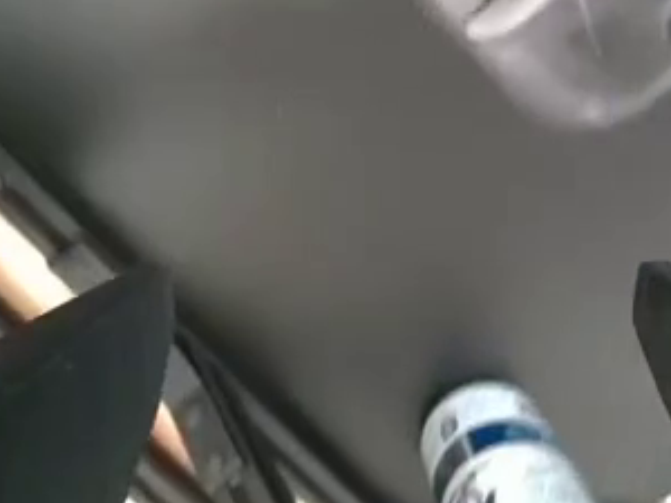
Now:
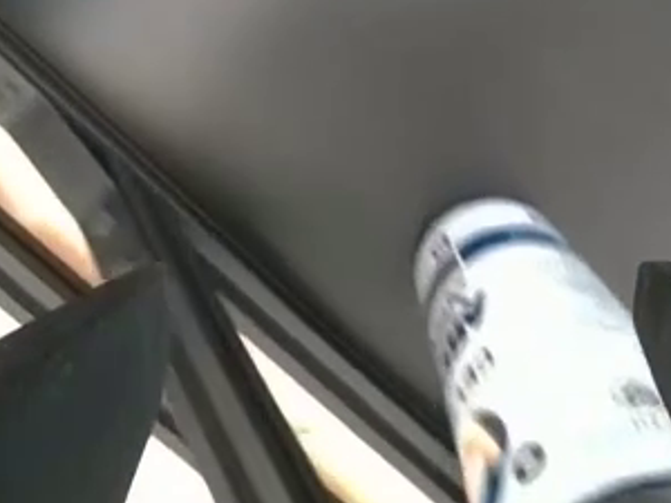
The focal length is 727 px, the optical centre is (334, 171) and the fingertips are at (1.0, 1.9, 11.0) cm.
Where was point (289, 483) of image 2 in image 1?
out of view
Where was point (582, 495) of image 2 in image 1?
out of view
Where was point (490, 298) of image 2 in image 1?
[497, 498]
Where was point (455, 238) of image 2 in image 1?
[461, 425]
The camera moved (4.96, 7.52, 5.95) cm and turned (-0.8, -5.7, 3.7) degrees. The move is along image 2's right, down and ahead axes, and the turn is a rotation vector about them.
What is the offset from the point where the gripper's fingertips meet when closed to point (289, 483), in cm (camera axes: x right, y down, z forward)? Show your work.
Match in image 1: out of view, so can't triangulate
Estimated depth: about 17.1 cm
Right of the camera = (x - centre x) * depth / focal length = (289 - 334) * 17.1 / 727 = -1.1 cm
Down from the camera = (y - centre y) * depth / focal length = (483 - 171) * 17.1 / 727 = 7.3 cm
From the fingertips = (right, down, depth) - fingertips = (-1.1, 7.3, 17.1) - (1.0, 1.9, 11.0) = (-2.1, 5.4, 6.1) cm
Between the fingers? no
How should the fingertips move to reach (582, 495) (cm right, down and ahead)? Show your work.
Match in image 1: out of view, so can't triangulate
Estimated depth: about 12.3 cm
Right of the camera = (x - centre x) * depth / focal length = (582 - 334) * 12.3 / 727 = 4.2 cm
Down from the camera = (y - centre y) * depth / focal length = (495 - 171) * 12.3 / 727 = 5.5 cm
From the fingertips = (right, down, depth) - fingertips = (4.2, 5.5, 12.3) - (1.0, 1.9, 11.0) = (3.2, 3.6, 1.3) cm
Between the fingers? no
